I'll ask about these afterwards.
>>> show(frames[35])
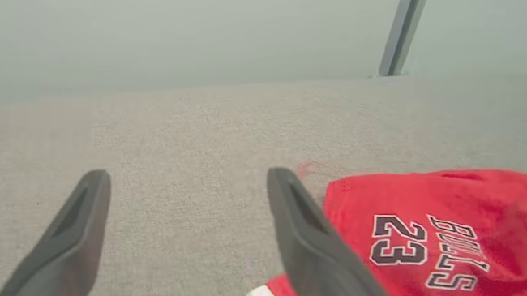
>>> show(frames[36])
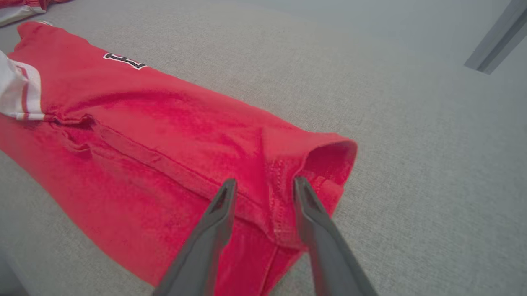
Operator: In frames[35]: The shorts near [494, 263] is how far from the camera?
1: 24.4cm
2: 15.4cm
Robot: 1
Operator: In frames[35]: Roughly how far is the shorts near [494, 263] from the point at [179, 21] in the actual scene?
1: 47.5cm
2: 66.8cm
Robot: 2
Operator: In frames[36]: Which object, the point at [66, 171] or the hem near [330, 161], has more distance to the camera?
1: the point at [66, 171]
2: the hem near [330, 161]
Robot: 1
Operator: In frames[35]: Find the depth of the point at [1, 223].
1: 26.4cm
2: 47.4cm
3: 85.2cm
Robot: 1
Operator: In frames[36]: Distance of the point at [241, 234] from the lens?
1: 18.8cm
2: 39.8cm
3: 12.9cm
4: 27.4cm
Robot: 3
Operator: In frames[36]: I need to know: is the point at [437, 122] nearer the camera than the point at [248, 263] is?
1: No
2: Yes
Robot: 1
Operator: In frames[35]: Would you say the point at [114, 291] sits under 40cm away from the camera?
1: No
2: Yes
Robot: 2
